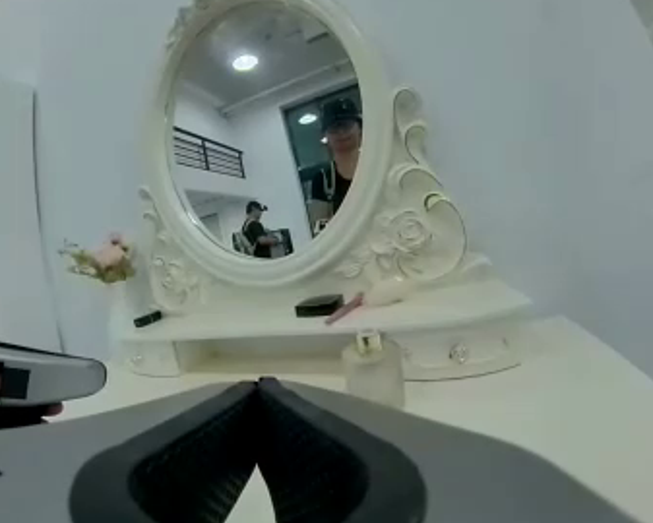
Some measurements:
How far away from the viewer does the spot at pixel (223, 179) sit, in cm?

Around 57.5 cm.

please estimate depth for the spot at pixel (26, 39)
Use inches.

It's 30.1 in away.

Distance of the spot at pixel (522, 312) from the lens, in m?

Close to 0.342 m.

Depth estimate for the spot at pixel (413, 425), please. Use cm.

About 8.5 cm.

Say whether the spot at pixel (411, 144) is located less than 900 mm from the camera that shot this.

yes

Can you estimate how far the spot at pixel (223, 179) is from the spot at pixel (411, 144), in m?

Roughly 0.375 m.

